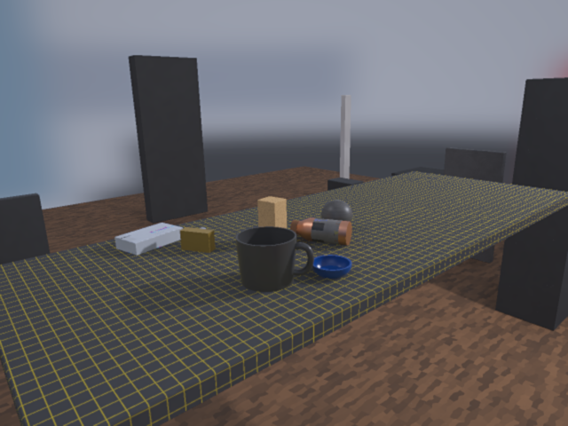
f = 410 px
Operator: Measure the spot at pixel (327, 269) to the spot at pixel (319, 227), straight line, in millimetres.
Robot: 127
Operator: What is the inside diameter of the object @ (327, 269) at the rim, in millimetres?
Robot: 59
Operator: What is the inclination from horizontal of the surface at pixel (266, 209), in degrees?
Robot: 90
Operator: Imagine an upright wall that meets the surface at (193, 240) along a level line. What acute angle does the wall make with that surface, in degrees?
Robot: 0
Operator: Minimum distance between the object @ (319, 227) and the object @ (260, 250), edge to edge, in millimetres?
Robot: 132
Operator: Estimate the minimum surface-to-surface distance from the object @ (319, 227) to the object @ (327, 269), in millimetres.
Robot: 81
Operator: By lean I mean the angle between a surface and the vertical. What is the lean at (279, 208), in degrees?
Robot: 0
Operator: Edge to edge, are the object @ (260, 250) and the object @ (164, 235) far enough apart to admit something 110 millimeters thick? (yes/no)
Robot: yes
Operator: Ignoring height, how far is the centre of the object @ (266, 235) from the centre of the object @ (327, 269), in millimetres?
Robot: 106
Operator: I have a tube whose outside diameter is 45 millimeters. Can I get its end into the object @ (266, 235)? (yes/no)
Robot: yes
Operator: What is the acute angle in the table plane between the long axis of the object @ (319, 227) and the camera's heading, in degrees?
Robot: 67
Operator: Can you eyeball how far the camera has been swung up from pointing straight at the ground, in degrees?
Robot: 74
